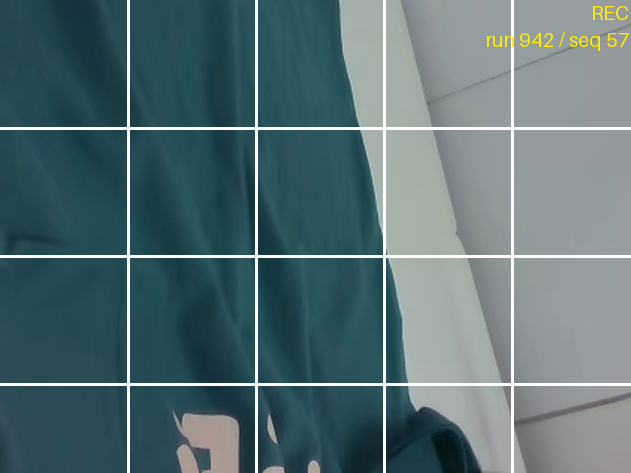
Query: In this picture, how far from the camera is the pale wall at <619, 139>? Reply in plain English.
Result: Its depth is about 94.0 cm.
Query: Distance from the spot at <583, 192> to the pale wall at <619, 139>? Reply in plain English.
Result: I'd say 6.5 cm.
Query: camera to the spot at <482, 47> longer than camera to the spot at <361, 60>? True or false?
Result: True
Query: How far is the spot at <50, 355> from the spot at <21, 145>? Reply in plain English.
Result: roughly 6.8 cm
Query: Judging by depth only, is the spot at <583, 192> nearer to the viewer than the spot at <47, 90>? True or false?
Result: False
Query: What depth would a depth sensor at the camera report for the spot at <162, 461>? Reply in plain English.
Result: Estimated at 29.7 cm.
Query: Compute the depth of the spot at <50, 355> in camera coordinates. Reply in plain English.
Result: 25.6 cm or so.
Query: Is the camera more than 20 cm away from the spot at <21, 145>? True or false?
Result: True
